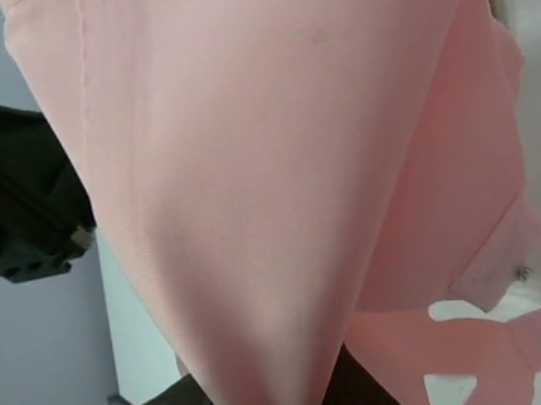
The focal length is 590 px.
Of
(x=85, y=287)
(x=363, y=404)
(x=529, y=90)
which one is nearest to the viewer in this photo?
(x=363, y=404)

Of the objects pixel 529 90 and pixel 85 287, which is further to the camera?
pixel 85 287

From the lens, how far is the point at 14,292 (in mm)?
720

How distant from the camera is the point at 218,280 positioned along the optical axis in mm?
85

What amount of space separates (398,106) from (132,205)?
4.2 centimetres

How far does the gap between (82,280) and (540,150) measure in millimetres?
654

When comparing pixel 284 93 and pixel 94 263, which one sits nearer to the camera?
pixel 284 93

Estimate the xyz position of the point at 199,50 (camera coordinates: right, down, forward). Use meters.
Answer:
(-0.010, -0.022, 0.087)

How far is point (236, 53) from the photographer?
3.35 inches

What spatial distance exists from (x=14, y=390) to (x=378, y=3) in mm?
756

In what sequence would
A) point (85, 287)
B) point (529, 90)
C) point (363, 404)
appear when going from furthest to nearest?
point (85, 287) → point (529, 90) → point (363, 404)

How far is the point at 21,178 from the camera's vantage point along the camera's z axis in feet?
0.785

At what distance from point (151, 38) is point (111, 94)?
11 mm

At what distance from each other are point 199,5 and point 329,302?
0.153 feet

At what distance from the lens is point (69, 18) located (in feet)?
0.328

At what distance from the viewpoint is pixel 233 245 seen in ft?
0.278

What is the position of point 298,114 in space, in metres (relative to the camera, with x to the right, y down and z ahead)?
(0.004, -0.012, 0.083)

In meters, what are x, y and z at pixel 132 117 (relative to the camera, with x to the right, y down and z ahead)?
(-0.021, -0.013, 0.093)

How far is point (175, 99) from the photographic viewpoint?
8.9 cm

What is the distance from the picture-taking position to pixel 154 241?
88 millimetres

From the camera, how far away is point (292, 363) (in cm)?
8.3
